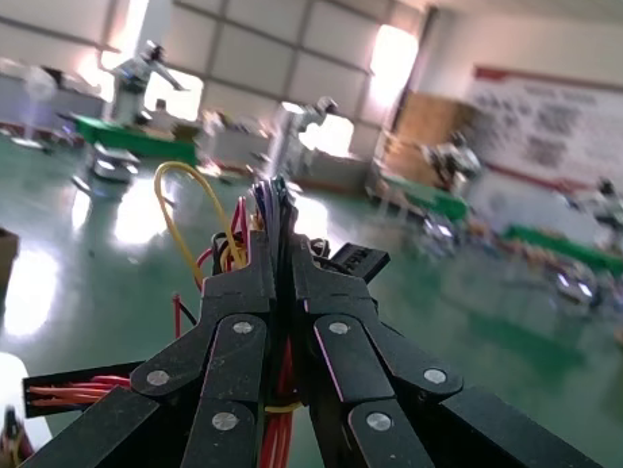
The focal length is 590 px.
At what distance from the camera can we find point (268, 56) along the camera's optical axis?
30.492 feet

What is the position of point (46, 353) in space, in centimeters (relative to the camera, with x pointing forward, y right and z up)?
(264.2, -125.0, -56.5)

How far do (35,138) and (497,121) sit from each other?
6.825m

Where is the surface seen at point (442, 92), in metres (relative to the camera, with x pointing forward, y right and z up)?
(10.397, 2.181, 2.394)

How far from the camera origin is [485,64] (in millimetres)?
9894

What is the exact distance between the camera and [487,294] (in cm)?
700.1

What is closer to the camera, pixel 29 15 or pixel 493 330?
pixel 493 330

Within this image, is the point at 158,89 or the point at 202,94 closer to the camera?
the point at 158,89

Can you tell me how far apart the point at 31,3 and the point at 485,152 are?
22.668ft

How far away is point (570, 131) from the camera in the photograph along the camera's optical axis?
876.7 centimetres

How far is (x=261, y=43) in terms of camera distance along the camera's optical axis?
9.171 metres

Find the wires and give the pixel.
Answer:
[242,226]

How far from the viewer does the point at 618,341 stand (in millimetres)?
6764

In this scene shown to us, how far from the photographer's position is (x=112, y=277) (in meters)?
3.827

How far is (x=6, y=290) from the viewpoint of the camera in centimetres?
303.6

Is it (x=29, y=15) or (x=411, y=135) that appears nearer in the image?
(x=29, y=15)

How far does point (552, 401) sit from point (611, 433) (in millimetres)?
396

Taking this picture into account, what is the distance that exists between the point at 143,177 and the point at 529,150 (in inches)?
222.74
